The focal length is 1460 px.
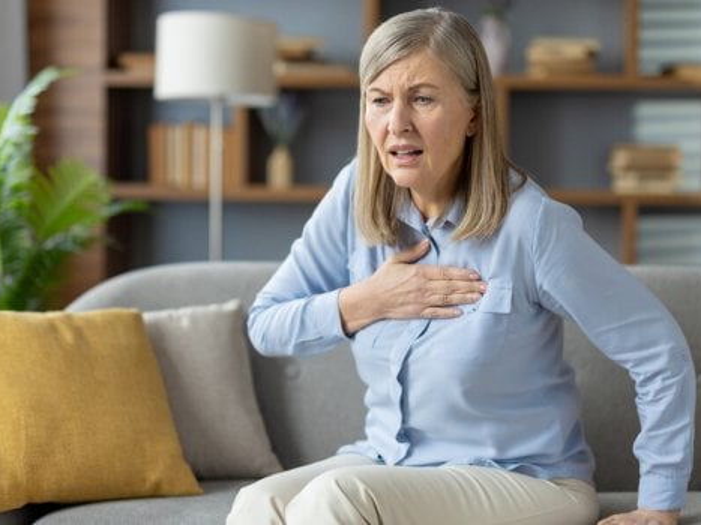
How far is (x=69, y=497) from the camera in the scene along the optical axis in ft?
8.82

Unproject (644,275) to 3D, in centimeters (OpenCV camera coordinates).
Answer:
(61, 3, 302)

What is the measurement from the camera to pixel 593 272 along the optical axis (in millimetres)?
2273

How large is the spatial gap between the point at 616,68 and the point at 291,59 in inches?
51.7

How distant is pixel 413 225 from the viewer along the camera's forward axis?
2452 mm

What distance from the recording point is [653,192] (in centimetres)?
558

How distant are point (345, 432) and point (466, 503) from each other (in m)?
0.84

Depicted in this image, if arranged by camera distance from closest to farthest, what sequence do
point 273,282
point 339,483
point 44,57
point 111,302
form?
point 339,483
point 273,282
point 111,302
point 44,57

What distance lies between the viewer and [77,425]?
8.89ft

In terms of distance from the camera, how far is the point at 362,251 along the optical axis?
253cm

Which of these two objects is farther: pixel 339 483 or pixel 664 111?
pixel 664 111

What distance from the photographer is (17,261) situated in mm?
4188

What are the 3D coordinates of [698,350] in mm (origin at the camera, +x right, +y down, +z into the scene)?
(709, 179, 2983)

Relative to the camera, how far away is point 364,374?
2.51 metres

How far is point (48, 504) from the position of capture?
110 inches

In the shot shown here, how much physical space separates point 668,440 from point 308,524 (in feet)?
1.90

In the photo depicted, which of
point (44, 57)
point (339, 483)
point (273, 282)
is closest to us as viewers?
point (339, 483)

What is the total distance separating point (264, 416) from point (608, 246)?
10.2ft

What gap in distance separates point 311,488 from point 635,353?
0.55 meters

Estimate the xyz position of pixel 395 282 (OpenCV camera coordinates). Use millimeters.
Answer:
(73, 33, 2387)

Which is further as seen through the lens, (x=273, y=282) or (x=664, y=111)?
(x=664, y=111)

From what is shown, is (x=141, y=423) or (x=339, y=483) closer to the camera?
(x=339, y=483)

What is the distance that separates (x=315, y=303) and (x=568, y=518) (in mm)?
550
